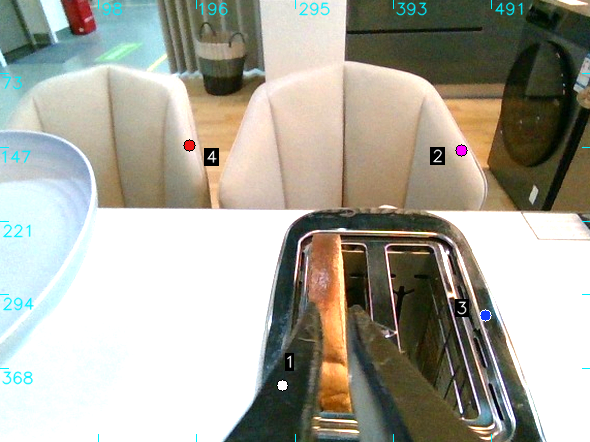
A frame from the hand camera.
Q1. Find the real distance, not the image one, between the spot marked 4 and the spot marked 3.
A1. 668 mm

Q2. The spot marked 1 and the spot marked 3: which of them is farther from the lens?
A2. The spot marked 3

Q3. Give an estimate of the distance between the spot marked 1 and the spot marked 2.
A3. 771 mm

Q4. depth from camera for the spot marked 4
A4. 807 mm

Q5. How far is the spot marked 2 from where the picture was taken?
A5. 759 mm

